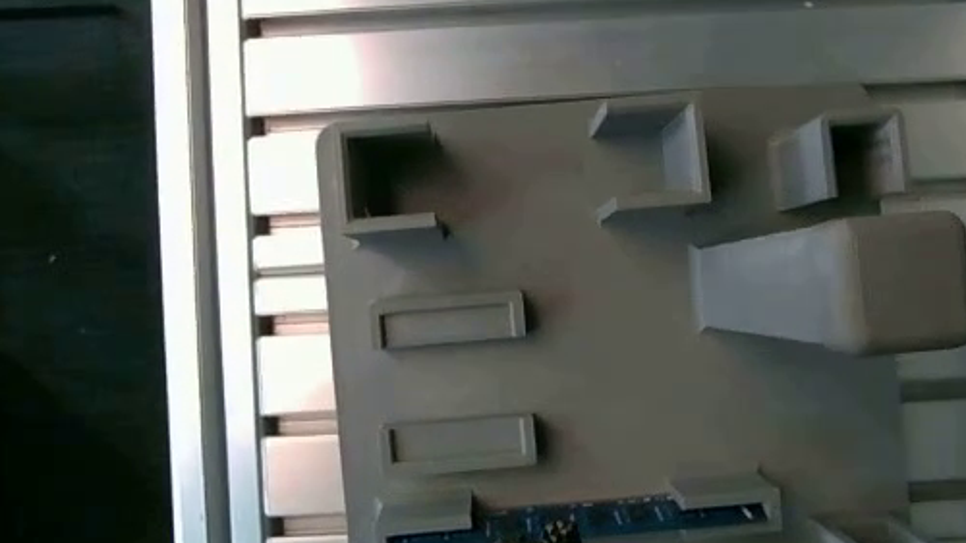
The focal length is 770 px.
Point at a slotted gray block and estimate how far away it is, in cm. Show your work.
Position in the image: (862, 286)
Opposite edges: (826, 222), (838, 351)
Apparent size = sqrt((838 - 826)^2 + (351 - 222)^2) = 130 px
Physical size: about 2.7 cm
Distance from the camera = focal length * physical size / apparent size = 770 * 2.7 / 130 = 16.0 cm
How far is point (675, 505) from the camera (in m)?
0.28
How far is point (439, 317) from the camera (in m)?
0.29
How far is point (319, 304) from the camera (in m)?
0.30
